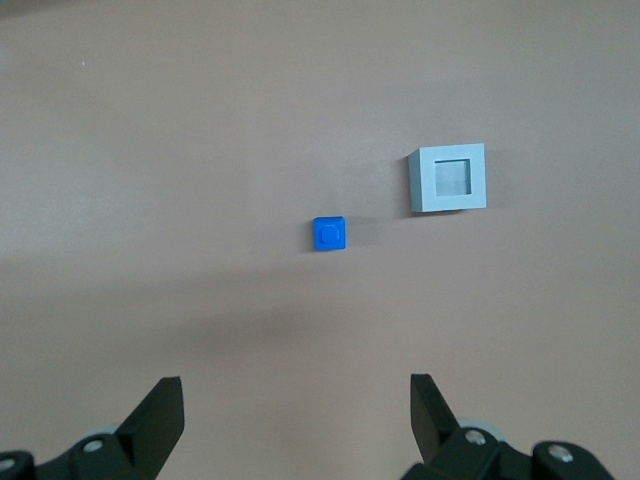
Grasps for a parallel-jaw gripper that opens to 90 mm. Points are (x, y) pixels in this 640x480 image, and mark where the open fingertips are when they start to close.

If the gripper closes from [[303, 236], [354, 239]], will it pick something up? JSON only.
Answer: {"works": true}

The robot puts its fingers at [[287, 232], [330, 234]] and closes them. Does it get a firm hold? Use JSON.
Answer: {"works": false, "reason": "finger_hits_object"}

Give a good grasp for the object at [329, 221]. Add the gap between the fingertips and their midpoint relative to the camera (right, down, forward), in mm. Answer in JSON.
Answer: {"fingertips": [[307, 232], [350, 232]], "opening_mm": 66, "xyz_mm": [7, -12, 587]}

